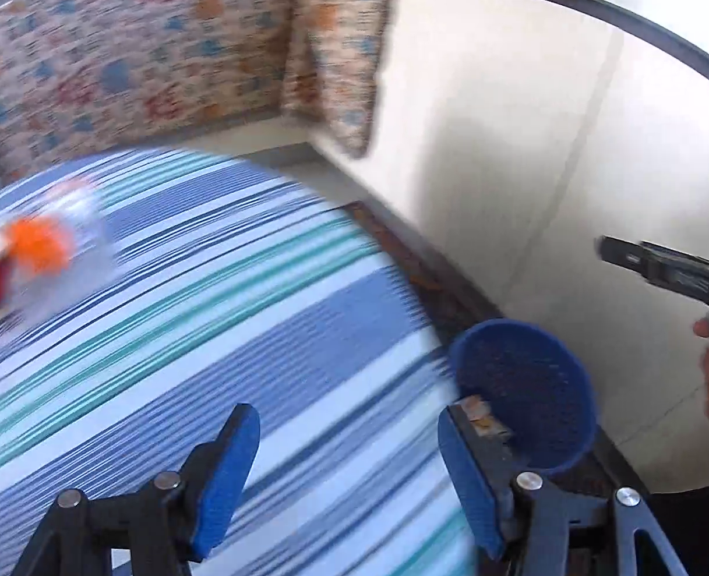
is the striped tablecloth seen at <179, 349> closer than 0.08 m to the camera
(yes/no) no
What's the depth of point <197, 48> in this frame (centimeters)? 75 cm
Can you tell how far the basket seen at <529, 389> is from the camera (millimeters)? 569 mm
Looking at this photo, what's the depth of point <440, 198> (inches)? 31 in
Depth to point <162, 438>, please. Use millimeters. 147 mm
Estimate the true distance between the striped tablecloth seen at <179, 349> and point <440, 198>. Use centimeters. 71 cm
